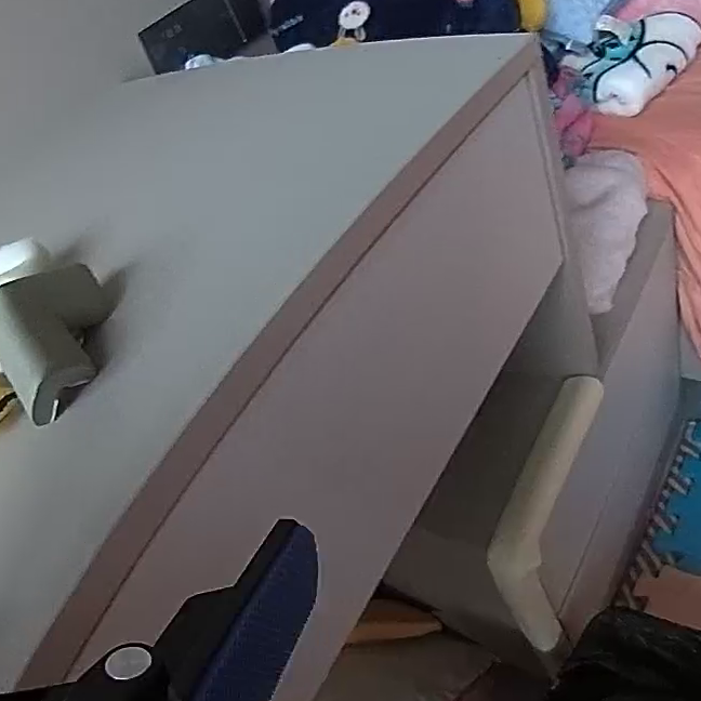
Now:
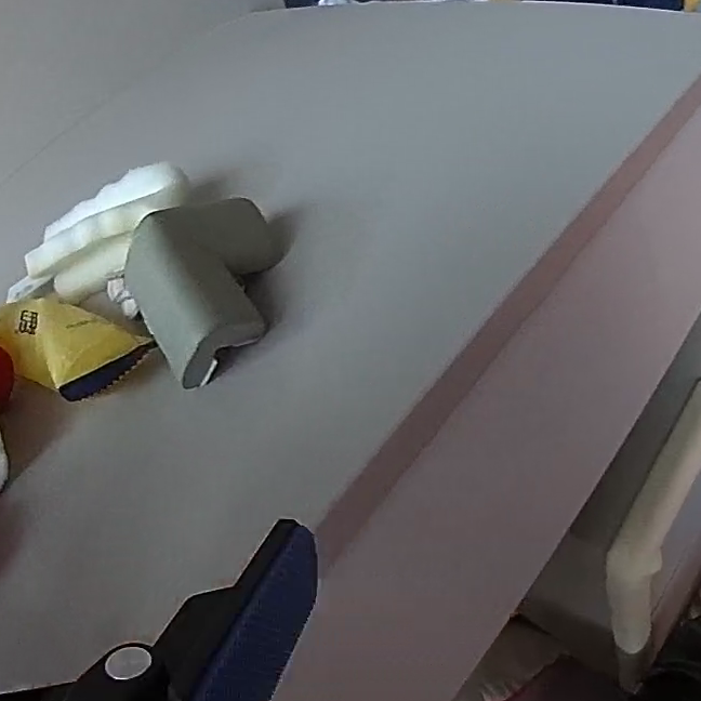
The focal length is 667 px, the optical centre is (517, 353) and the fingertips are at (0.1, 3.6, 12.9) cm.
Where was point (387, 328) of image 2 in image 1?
[180, 359]
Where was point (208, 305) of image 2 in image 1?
[42, 354]
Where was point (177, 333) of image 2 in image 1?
[23, 381]
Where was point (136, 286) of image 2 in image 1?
out of view
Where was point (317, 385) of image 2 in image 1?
[141, 413]
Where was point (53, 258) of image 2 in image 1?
out of view
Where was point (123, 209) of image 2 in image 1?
out of view
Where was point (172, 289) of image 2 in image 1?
[16, 345]
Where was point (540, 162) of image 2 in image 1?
[314, 201]
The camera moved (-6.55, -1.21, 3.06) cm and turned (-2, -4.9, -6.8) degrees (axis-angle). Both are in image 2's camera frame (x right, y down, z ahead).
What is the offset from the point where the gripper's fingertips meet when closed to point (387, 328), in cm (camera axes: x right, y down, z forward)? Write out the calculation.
Same point in image 1: (180, 359)
Lens distortion: too large to triangulate
Estimated depth ≈ 21.2 cm
Right of the camera = (x - centre x) * depth / focal length = (387 - 517) * 21.2 / 667 = -4.1 cm
Down from the camera = (y - centre y) * depth / focal length = (328 - 353) * 21.2 / 667 = -0.8 cm
From the fingertips = (right, down, depth) - fingertips = (-4.1, -0.8, 21.2) - (0.1, 3.6, 12.9) = (-4.2, -4.4, 8.3) cm
Between the fingers? no
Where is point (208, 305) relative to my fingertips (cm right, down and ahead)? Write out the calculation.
Same point in image 1: (42, 354)
Lens distortion: too large to triangulate
Estimated depth ≈ 19.5 cm
Right of the camera ≈ -9.8 cm
Down from the camera ≈ -1.5 cm
From the fingertips = (right, down, depth) - fingertips = (-9.8, -1.5, 19.5) - (0.1, 3.6, 12.9) = (-9.9, -5.1, 6.6) cm
Between the fingers? no
